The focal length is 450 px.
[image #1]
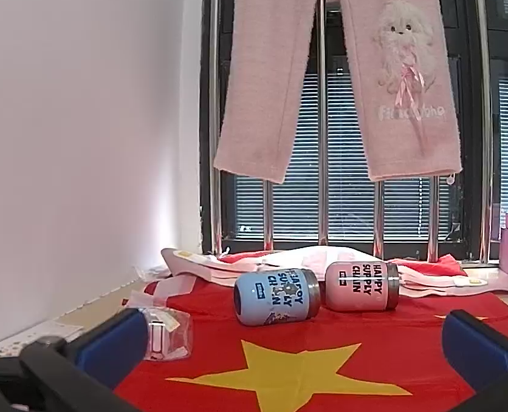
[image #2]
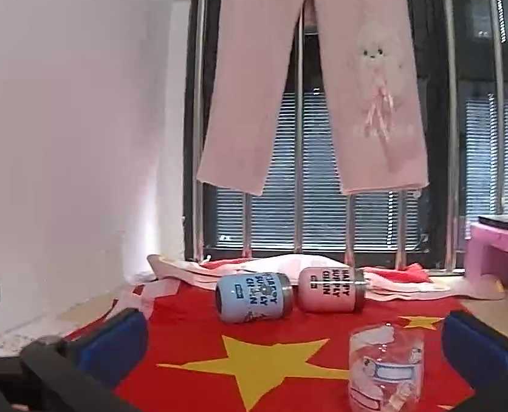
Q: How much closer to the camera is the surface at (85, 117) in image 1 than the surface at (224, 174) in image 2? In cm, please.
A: 30.1 cm
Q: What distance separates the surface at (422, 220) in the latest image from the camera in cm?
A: about 114.2 cm
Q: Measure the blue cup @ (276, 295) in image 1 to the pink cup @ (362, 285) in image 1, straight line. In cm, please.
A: about 14.2 cm
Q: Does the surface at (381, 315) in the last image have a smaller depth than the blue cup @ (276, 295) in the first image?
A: nope
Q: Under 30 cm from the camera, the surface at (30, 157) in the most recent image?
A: nope
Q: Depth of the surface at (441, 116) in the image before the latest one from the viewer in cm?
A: about 88.6 cm
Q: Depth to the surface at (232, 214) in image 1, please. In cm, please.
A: about 117.6 cm
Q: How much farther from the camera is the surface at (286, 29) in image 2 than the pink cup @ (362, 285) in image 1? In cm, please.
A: 35.9 cm
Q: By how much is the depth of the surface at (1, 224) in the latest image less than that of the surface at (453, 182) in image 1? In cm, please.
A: 39.5 cm
